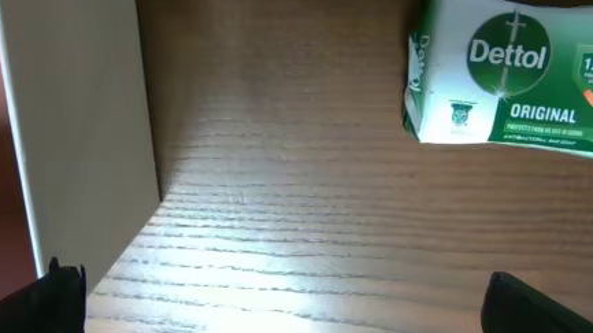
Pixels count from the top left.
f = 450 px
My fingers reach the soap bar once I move 8.8 cm to the right, 2.6 cm up and 7.4 cm forward.
